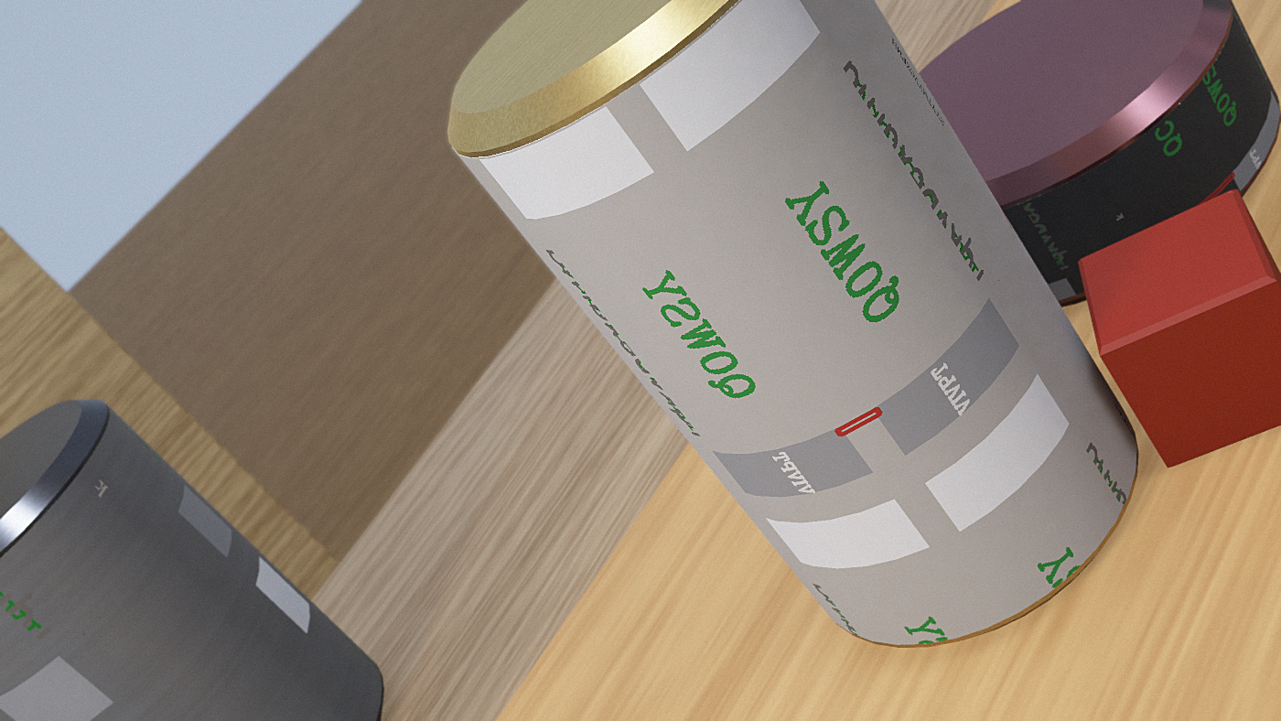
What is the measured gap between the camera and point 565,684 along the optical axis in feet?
1.026

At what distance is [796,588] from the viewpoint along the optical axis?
0.290 metres

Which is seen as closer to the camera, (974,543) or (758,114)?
(758,114)

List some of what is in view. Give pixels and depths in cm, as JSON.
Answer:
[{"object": "can", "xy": [810, 295], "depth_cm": 21.2}]

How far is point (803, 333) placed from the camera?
0.705ft

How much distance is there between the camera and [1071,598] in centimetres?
24.5

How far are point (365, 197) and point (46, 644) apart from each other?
10.024ft

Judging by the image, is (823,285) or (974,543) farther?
(974,543)

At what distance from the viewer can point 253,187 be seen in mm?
4113

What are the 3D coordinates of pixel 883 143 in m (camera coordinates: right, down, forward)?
(0.035, -0.031, 0.211)

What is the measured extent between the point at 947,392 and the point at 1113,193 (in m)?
0.085

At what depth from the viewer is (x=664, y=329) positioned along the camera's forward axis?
22.0 cm

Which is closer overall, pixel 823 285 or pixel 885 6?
pixel 823 285

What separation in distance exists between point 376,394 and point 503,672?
2.020m

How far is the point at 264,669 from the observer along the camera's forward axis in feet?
1.147

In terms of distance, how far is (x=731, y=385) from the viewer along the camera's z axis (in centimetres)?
22.3

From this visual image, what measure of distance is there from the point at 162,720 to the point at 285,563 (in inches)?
42.81

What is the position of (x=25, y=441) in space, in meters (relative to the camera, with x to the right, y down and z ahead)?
(-0.149, 0.020, 0.355)
